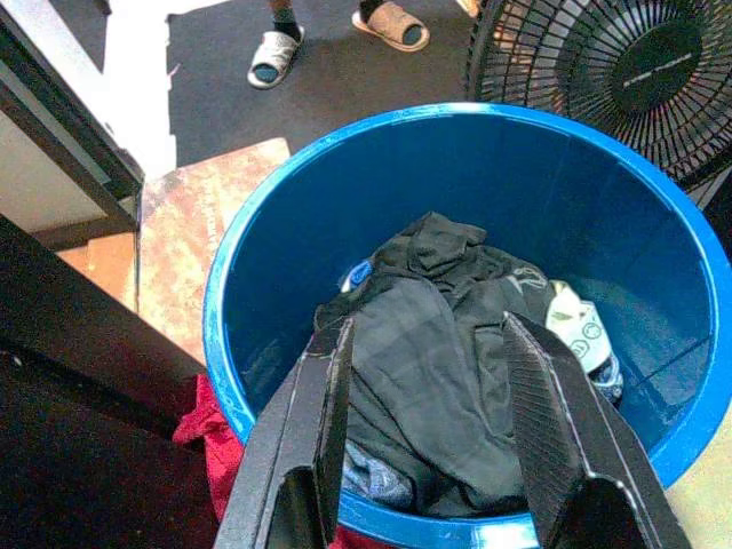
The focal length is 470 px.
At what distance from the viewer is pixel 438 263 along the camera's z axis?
432mm

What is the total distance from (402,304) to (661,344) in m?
0.186

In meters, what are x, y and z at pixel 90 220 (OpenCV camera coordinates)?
(-0.623, -0.129, 1.029)

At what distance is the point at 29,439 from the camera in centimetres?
27.6

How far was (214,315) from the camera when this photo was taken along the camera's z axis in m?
0.286

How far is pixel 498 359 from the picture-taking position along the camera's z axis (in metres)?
0.392

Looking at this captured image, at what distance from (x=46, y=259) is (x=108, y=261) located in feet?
2.477

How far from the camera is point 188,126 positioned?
1.229m

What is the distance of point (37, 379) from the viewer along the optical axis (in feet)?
1.015

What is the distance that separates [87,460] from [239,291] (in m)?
0.153

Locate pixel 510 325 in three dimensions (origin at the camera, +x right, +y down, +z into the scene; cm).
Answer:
(3.1, 1.1, 10.7)

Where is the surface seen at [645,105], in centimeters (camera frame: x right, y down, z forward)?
(26.1, -16.7, 45.3)

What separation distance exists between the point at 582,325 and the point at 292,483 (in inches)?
14.68

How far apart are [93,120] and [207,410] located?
2.710 ft

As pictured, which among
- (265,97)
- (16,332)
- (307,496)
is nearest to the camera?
(307,496)

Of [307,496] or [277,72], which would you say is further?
[277,72]

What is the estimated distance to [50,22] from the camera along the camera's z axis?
96.9cm

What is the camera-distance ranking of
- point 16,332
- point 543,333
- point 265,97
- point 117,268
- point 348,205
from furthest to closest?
point 265,97, point 117,268, point 348,205, point 16,332, point 543,333

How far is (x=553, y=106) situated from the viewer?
437mm

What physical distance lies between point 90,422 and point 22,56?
846 mm

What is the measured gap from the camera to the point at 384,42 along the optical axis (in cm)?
129.1

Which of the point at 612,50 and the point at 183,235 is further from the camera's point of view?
the point at 183,235

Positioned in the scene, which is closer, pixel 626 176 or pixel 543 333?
pixel 543 333
